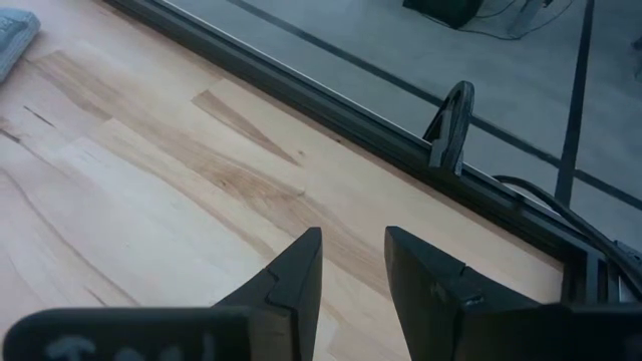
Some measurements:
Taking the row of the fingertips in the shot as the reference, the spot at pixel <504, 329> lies below it.
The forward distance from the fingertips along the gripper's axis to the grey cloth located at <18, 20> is 18.4 centimetres.
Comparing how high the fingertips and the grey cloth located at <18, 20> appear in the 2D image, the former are lower.
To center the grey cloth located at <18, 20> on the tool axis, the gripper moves 24.7 centimetres to the left and 8.4 centimetres up.
